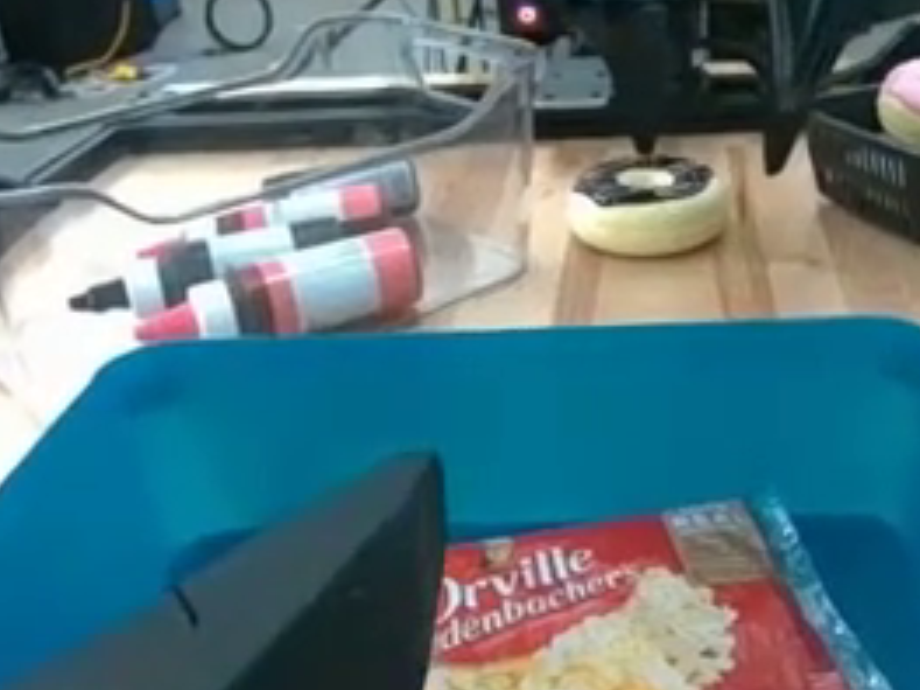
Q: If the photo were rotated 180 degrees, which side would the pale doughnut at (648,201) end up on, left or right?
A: Left
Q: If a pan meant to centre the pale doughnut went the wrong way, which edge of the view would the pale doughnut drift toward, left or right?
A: Right
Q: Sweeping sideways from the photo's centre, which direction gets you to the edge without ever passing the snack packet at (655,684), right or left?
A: Left
